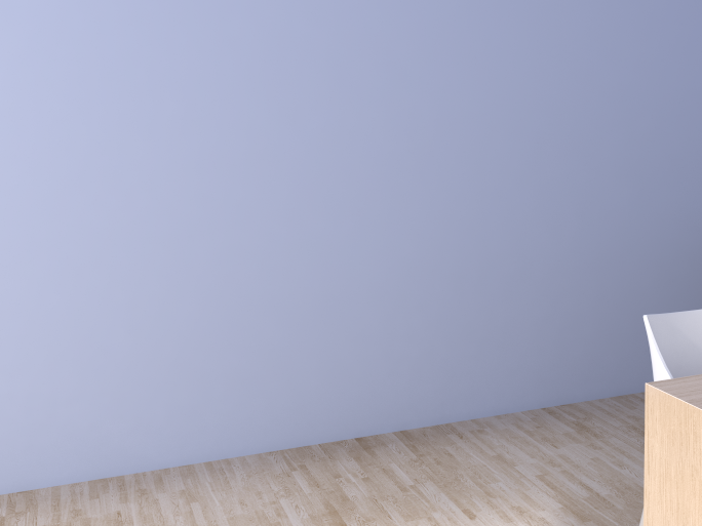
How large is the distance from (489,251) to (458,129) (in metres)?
0.51

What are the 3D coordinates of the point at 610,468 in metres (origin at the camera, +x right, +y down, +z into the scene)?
(0.91, 0.72, 3.22)

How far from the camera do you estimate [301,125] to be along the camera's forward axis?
3.32 meters

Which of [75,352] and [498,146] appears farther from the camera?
[498,146]

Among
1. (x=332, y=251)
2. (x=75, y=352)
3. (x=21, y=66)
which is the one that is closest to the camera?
(x=21, y=66)

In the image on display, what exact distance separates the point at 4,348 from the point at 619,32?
2.64 m

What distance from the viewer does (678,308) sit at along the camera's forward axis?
3.97m

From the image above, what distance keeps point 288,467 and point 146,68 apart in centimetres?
151

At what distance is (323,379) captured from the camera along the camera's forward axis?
352cm

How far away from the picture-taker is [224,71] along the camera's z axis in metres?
3.21

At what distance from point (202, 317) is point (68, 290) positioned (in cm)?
48

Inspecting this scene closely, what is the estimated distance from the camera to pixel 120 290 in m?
3.23

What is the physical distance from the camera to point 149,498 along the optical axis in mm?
3135

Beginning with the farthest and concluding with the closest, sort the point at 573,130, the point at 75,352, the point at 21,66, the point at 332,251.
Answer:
the point at 573,130, the point at 332,251, the point at 75,352, the point at 21,66

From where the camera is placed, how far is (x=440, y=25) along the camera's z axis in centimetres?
343

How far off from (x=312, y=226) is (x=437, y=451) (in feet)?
3.17

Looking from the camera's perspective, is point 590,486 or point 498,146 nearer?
point 590,486

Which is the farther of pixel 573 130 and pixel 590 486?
pixel 573 130

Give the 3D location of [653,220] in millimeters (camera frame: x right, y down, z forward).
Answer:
(1290, -180, 3856)

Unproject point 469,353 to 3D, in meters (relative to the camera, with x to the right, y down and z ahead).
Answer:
(0.48, 0.36, 3.69)

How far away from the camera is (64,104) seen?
307cm

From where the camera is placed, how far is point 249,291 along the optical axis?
11.1ft

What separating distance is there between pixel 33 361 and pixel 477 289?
1.69 m
